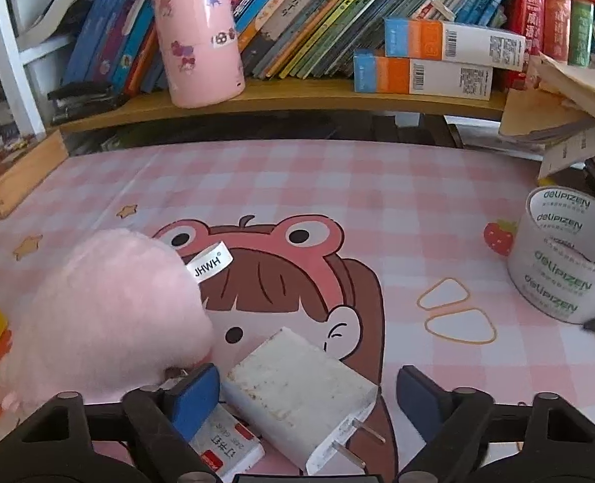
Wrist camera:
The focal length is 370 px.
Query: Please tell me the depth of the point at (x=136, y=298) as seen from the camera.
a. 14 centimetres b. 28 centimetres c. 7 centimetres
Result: a
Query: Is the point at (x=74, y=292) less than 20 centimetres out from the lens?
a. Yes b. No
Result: a
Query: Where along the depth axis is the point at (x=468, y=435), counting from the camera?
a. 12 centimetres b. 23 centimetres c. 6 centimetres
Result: c
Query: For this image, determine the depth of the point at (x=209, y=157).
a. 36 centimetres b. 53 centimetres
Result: a
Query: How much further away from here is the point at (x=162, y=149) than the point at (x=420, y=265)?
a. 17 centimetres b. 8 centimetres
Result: a
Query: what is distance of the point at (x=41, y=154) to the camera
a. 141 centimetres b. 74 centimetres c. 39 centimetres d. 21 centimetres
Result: c
